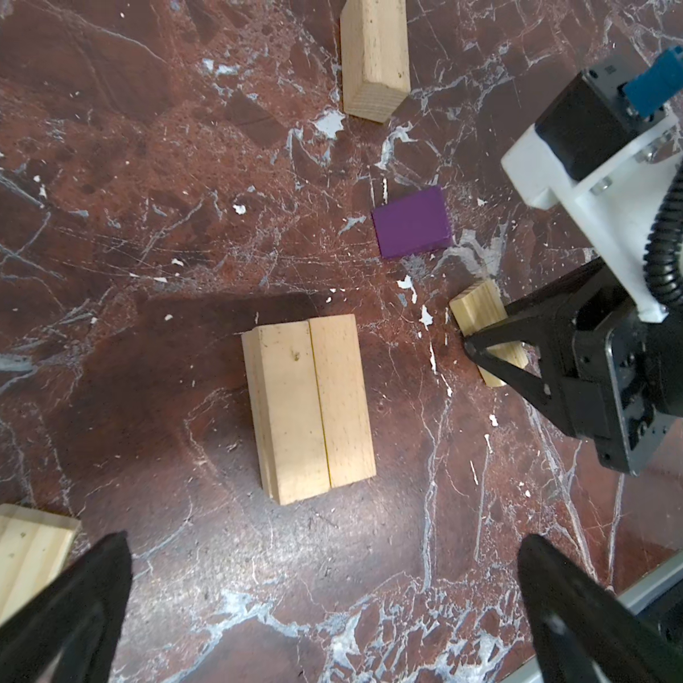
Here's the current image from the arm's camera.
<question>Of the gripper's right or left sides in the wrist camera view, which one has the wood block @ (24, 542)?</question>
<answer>Left</answer>
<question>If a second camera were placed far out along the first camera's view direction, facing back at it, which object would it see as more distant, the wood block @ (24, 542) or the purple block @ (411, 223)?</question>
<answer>The wood block</answer>
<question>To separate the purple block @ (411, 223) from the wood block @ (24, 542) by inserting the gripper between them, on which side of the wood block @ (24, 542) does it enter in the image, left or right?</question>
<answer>Right</answer>
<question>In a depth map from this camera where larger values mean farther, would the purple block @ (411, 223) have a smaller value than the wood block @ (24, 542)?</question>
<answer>No</answer>
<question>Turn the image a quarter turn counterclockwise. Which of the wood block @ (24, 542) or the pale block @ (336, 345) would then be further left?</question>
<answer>The pale block</answer>
